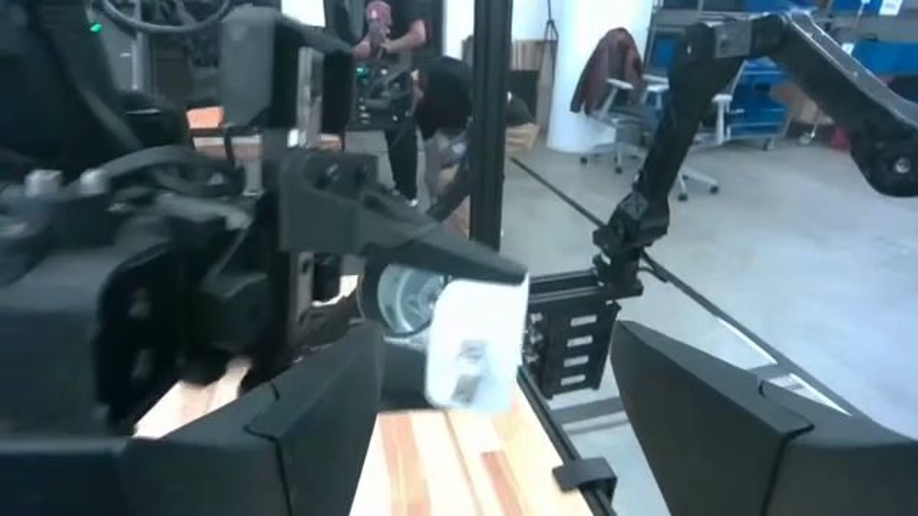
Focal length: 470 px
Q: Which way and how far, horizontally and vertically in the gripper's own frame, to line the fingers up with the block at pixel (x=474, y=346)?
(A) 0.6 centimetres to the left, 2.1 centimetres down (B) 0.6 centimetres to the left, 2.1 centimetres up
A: (A)
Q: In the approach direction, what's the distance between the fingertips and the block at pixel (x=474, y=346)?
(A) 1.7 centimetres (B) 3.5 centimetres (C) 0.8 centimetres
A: (B)
